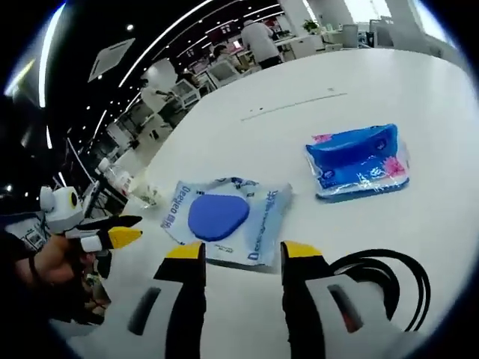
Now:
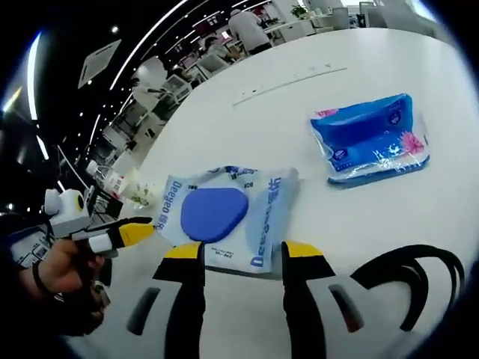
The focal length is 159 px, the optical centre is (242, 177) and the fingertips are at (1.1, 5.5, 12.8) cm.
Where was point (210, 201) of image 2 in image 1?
[216, 206]
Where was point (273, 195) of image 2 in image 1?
[270, 204]
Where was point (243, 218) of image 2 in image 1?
[244, 221]
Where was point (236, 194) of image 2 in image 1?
[239, 202]
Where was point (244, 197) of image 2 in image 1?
[246, 204]
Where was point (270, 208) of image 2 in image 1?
[267, 214]
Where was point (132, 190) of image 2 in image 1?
[143, 190]
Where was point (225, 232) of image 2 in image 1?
[227, 233]
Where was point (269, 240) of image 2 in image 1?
[264, 239]
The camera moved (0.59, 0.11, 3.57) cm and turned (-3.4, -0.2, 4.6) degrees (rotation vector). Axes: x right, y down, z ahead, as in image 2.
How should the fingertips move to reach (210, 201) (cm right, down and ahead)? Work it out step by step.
Same point in image 1: (216, 206)
Lens distortion: small
Without the rotation = (216, 206) rotated by (3.4, 0.2, -4.6) degrees = (219, 198)
Disparity in x = 219 - 210 = 9 px, too small to triangulate
Estimated depth ≈ 19.6 cm
Right of the camera ≈ -4.0 cm
Down from the camera ≈ 3.1 cm
Offset = (right, down, depth) - fingertips = (-4.0, 3.1, 19.6) - (1.1, 5.5, 12.8) = (-5.1, -2.4, 6.8) cm
Between the fingers? no
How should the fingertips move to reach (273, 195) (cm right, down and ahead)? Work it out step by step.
Same point in image 1: (270, 204)
Lens distortion: small
Without the rotation = (270, 204) rotated by (3.4, 0.2, -4.6) degrees = (272, 192)
Disparity in y = 192 - 195 = -3 px, too small to triangulate
Estimated depth ≈ 15.5 cm
Right of the camera = (x - centre x) × depth / focal length = (273 - 242) × 15.5 / 159 = 3.0 cm
Down from the camera = (y - centre y) × depth / focal length = (195 - 177) × 15.5 / 159 = 1.8 cm
Offset = (right, down, depth) - fingertips = (3.0, 1.8, 15.5) - (1.1, 5.5, 12.8) = (1.9, -3.7, 2.7) cm
Between the fingers? no
